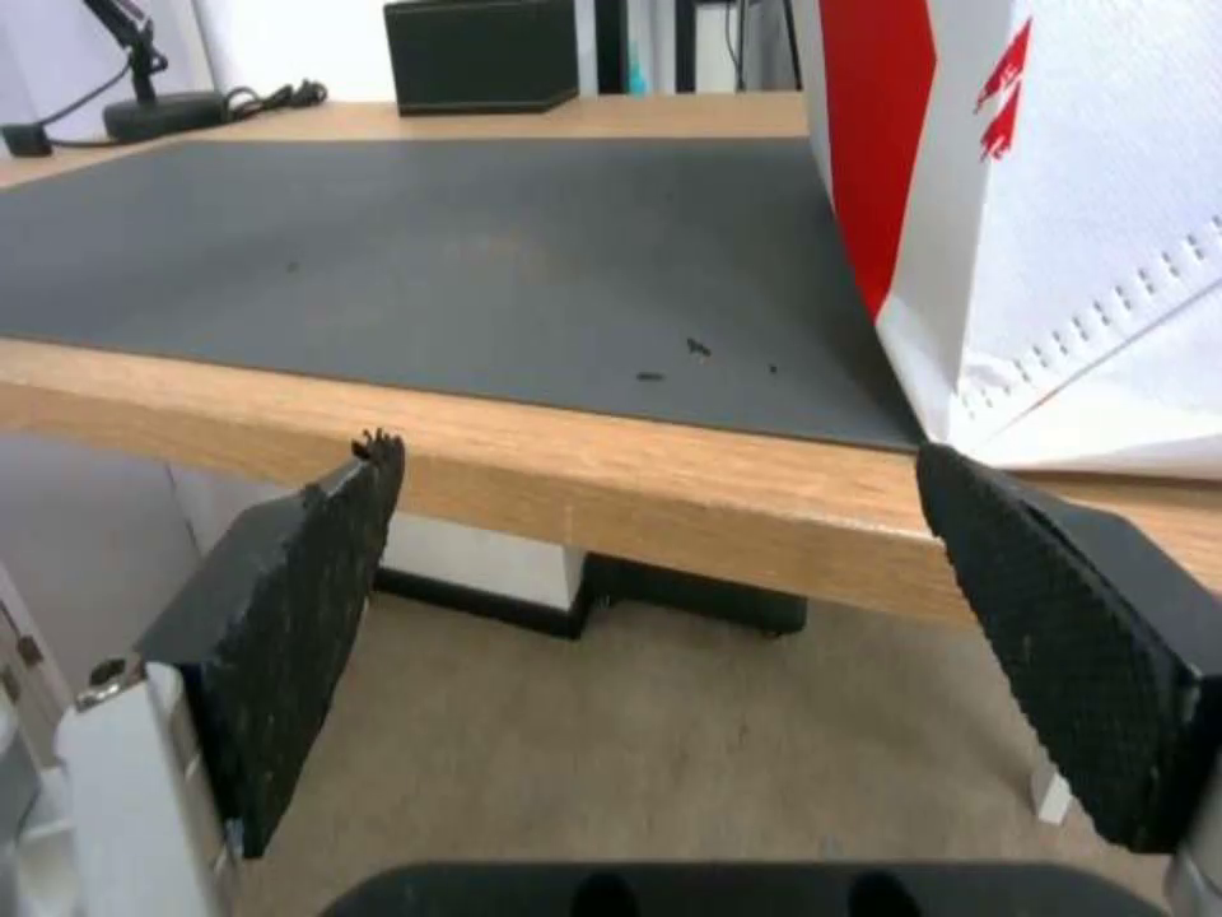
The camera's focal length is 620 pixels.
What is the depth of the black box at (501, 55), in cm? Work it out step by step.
True size: about 23.0 cm
Edges: (390, 57), (575, 54)
Size in pixels = sqrt((575 - 390)^2 + (57 - 54)^2) = 185 px
Distance = focal length * true size / size in pixels = 620 * 23.0 / 185 = 77.1 cm
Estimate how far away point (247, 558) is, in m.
0.085
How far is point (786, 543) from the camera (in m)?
0.192
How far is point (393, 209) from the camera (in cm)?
47.3
